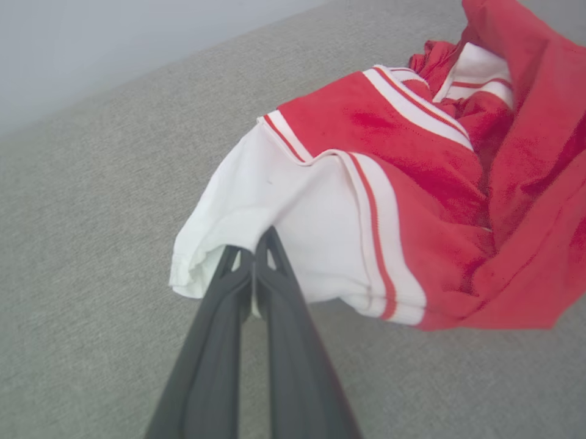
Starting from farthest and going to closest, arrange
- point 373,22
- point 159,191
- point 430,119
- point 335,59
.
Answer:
point 373,22, point 335,59, point 159,191, point 430,119

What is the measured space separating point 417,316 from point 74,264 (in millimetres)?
214

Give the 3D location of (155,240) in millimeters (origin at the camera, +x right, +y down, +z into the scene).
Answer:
(-97, 15, 202)

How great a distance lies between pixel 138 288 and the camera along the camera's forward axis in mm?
187

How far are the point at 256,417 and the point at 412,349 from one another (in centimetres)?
9.7

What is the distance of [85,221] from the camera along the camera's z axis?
0.209m

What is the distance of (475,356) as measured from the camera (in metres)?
0.183

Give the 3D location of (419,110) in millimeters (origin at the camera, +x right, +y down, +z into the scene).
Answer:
(81, -70, 196)

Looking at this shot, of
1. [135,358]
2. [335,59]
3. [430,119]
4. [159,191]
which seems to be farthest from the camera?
[335,59]

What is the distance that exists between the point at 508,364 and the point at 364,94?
0.611ft

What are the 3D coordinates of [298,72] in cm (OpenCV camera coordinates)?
(0.5, -14.2, 28.2)

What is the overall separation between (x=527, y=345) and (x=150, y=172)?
0.283 meters

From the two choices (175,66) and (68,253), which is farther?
(175,66)

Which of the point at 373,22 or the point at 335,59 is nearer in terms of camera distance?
the point at 335,59

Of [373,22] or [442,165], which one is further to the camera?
[373,22]

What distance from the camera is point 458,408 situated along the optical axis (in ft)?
0.568

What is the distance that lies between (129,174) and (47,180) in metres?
0.075

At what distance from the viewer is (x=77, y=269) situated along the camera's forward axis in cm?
19.2

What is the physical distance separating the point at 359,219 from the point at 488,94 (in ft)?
0.501

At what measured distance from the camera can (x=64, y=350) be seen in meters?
0.170

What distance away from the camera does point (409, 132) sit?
18.8 cm

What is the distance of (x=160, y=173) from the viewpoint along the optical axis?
0.746 ft

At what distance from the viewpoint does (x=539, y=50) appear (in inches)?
7.47
